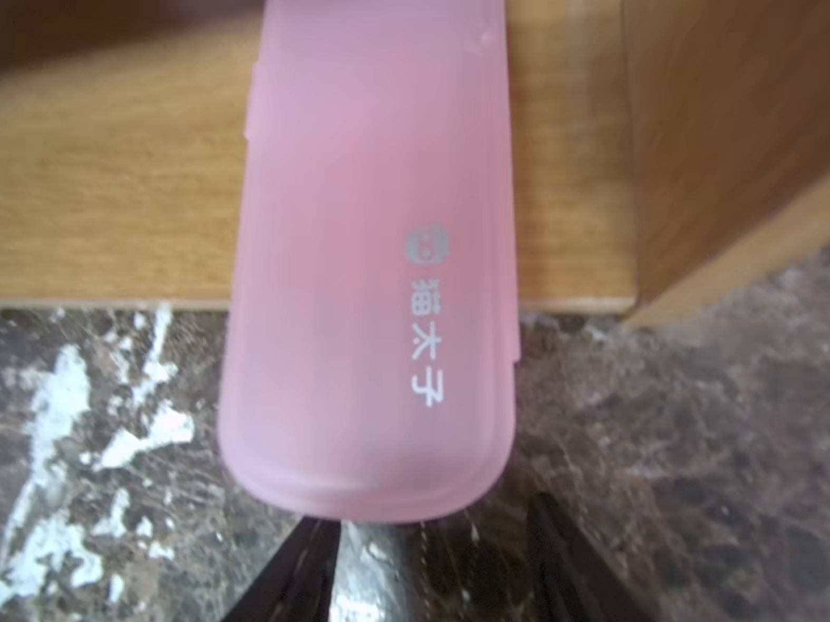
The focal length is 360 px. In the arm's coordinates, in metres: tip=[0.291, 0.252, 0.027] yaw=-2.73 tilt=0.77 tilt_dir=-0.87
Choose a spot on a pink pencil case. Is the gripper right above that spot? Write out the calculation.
Pink pencil case: pixel (417, 277)
Going straight down, the gripper lands at: (440, 506)
Offset right in the picture ≈ 0.003 m
Offset up in the picture ≈ 0.055 m
Picture right, in the arm's axes = (cos(yaw), sin(yaw)) = (cos(-2.73), sin(-2.73)) = (-0.916, -0.400)
Picture up, in the arm's axes = (-sin(yaw), cos(yaw)) = (0.400, -0.916)
Move = offset right × picture right + offset up × picture up = 0.003 × (-0.916, -0.400) + 0.055 × (0.400, -0.916) = (0.019, -0.052) m
Goal = tip + move = (0.291, 0.252) + (0.019, -0.052) = (0.310, 0.200) m
Length of the move = √(0.019² + (-0.052)²) = 0.055 m
Lined up (within 0.02 m)? 0.055 ≥ 0.02, so no
